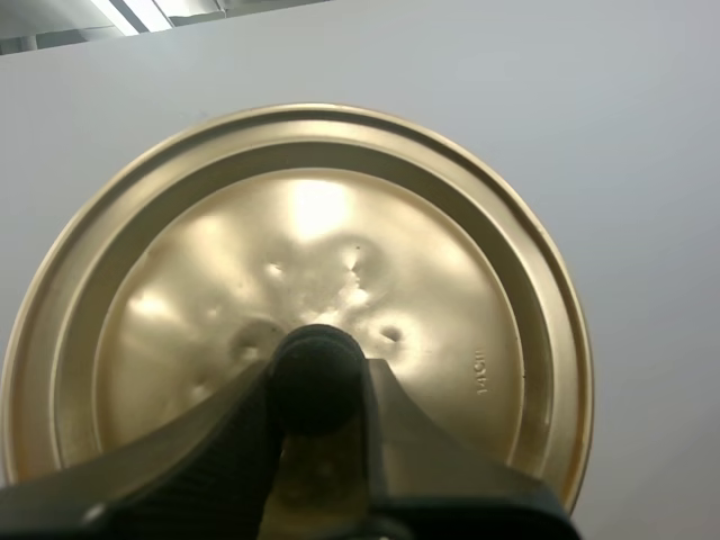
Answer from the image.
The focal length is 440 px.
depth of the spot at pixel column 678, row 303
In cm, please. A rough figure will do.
Around 42 cm.
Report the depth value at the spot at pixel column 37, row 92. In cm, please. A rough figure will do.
Around 42 cm.
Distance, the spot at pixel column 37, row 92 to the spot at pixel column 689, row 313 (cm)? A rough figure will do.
Around 66 cm.
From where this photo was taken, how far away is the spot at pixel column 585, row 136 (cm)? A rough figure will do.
Around 41 cm.
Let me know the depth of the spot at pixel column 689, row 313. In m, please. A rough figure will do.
Around 0.42 m.
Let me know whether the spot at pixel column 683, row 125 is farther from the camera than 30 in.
No.
